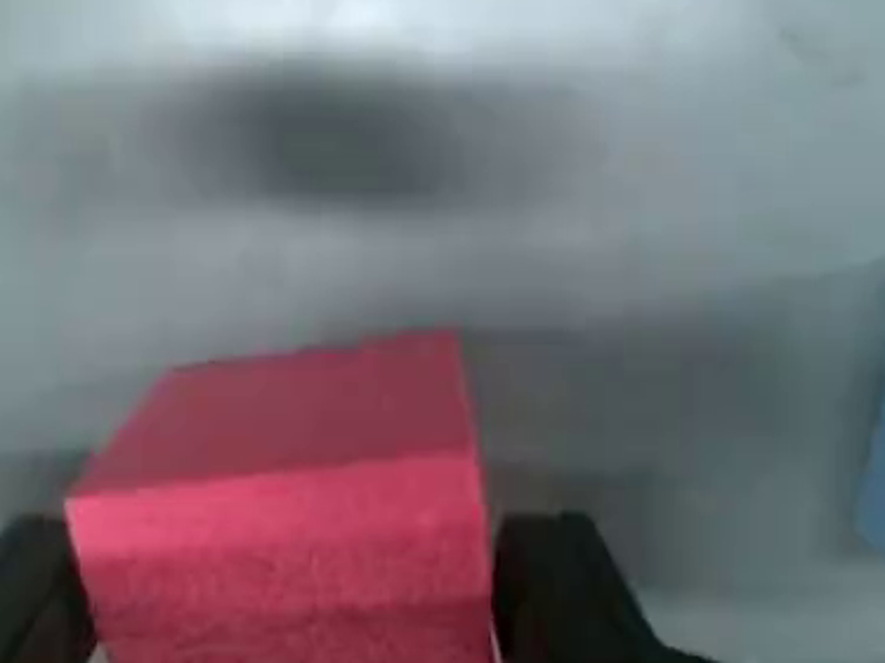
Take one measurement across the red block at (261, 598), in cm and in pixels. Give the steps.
Actual span ≈ 5.4 cm
Endpoints: (96, 622), (486, 566)
Apparent span = sqrt((486 - 96)^2 + (622 - 566)^2) = 394 px
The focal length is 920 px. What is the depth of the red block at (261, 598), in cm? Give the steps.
Depth = focal length * actual span / apparent span = 920 * 5.4 / 394 = 12.6 cm
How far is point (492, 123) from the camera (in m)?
0.179
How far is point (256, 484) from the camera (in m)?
0.123
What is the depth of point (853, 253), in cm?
18.3
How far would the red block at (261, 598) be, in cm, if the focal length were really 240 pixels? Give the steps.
Depth = focal length * actual span / apparent span = 240 * 5.4 / 394 = 3.3 cm
